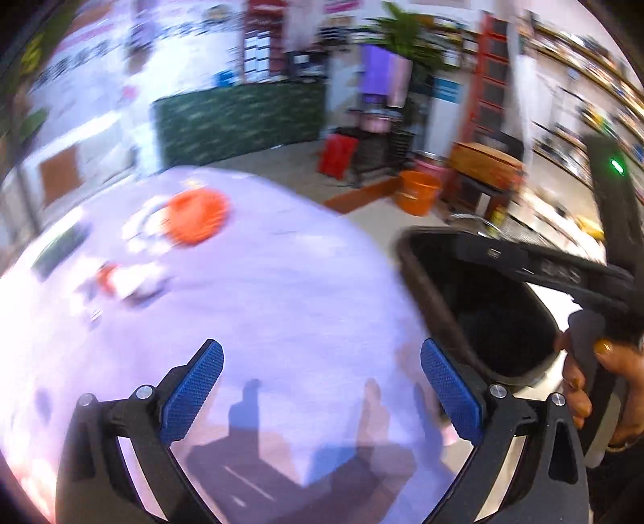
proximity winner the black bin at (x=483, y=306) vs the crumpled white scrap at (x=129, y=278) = crumpled white scrap
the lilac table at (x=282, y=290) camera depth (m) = 0.214
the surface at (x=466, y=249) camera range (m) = 0.153
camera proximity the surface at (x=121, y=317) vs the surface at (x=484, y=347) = surface at (x=121, y=317)
